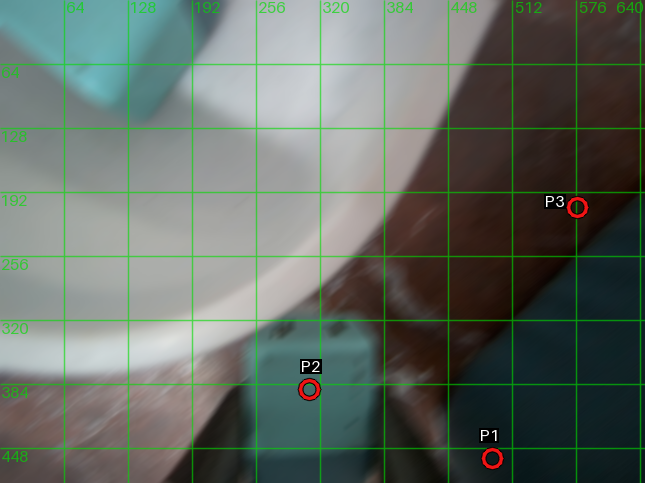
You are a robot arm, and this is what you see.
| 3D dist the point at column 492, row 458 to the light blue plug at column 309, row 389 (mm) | 57 |
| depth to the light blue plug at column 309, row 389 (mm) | 80 |
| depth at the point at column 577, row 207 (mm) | 117 |
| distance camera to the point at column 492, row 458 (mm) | 82 |
